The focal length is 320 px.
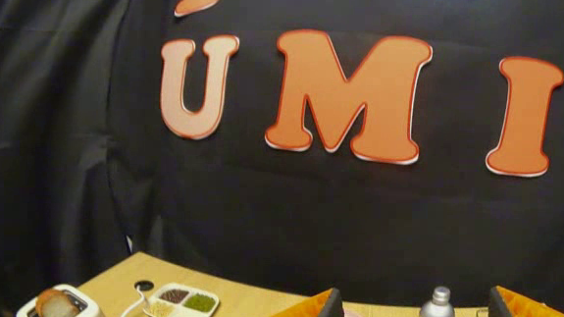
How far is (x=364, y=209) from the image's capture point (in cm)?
71.0

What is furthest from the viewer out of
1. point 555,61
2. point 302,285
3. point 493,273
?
point 302,285

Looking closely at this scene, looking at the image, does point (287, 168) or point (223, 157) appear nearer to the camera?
point (287, 168)

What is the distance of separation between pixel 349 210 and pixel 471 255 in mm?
315

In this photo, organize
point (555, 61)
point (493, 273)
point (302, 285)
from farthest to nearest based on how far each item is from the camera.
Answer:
point (302, 285)
point (493, 273)
point (555, 61)

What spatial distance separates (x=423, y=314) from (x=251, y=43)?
77.9 cm

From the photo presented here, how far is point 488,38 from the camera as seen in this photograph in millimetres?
551

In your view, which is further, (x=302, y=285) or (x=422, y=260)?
(x=302, y=285)

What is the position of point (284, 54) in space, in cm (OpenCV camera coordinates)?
(-0.9, -28.2, 74.9)

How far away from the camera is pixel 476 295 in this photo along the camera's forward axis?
2.032 feet

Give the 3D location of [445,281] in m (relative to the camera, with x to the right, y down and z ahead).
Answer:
(0.367, 0.348, 0.649)

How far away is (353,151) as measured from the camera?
27.70 inches

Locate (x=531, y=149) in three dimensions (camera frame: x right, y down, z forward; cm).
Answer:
(53.0, -2.4, 54.2)

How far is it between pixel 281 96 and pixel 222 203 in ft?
1.21

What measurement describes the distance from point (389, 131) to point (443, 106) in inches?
5.24

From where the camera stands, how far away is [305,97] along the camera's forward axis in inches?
28.96

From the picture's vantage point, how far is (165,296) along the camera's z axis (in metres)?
0.65

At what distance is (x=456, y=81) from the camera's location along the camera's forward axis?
23.33 inches

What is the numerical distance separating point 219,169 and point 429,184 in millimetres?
546

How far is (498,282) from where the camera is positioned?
593mm

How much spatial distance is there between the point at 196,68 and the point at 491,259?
0.97m

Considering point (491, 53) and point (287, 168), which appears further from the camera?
point (287, 168)

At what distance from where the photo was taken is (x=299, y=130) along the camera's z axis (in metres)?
0.75
